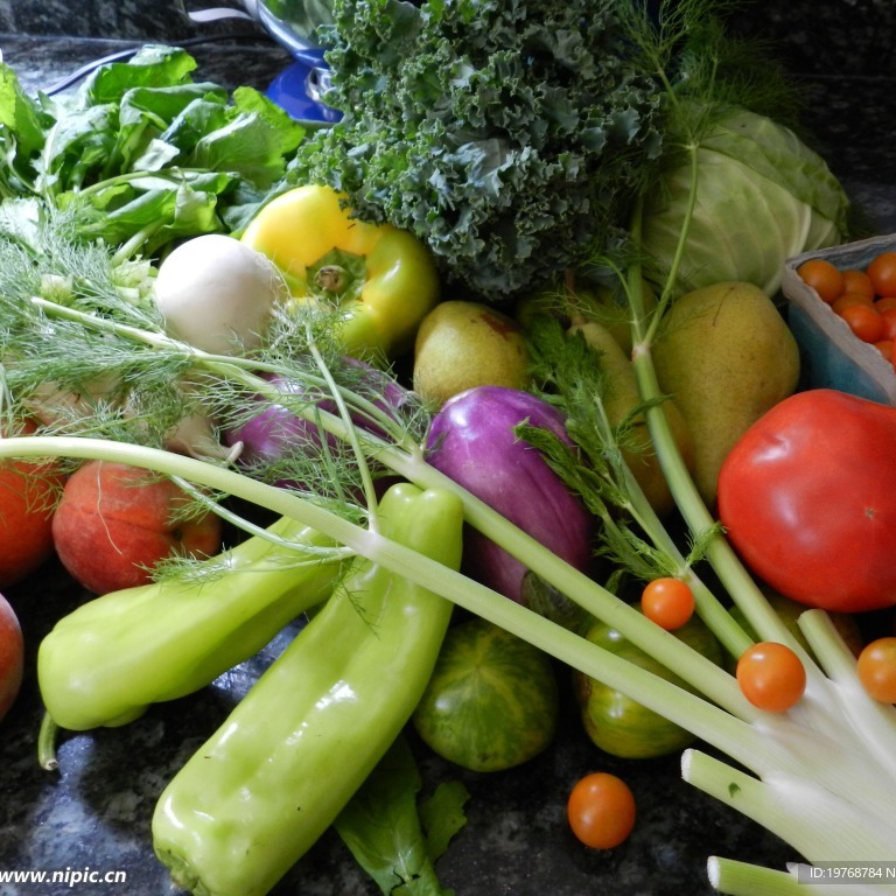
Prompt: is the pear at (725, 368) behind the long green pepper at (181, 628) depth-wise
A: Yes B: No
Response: A: Yes

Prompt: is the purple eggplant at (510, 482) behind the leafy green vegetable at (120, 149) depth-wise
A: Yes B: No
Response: B: No

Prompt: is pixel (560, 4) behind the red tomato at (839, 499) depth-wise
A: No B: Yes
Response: B: Yes

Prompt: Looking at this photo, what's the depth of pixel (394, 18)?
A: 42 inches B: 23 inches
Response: B: 23 inches

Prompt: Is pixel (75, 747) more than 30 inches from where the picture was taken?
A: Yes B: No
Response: B: No

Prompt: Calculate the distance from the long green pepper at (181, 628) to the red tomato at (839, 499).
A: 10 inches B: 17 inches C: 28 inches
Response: A: 10 inches

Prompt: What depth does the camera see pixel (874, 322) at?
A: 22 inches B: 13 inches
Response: A: 22 inches

